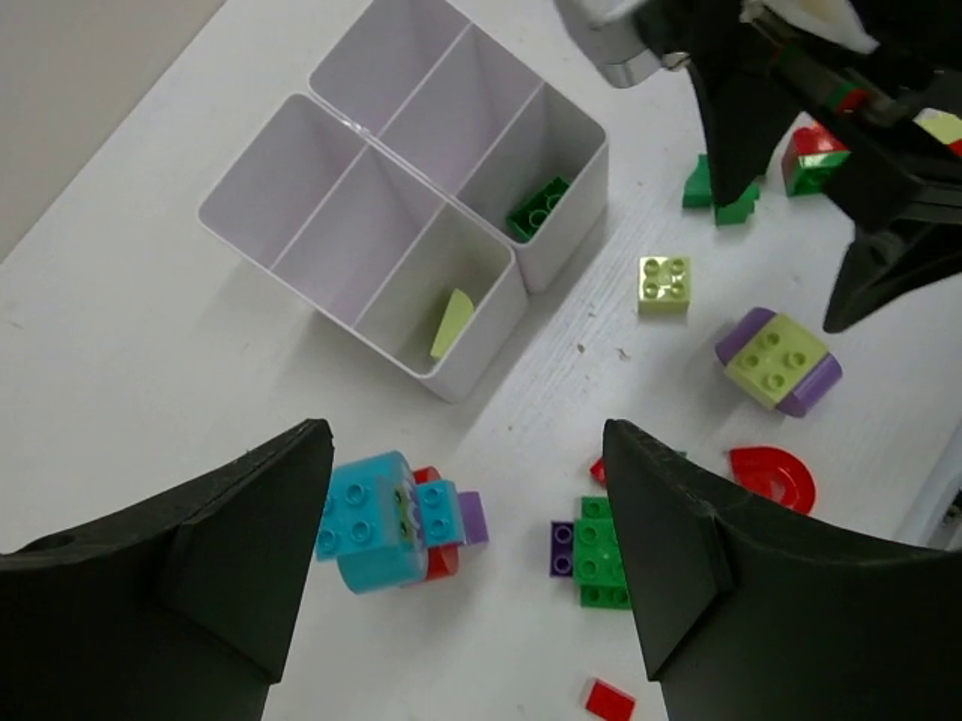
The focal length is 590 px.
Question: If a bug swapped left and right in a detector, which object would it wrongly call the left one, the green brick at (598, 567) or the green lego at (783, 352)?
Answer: the green lego

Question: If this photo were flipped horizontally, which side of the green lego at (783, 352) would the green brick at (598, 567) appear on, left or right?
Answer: right

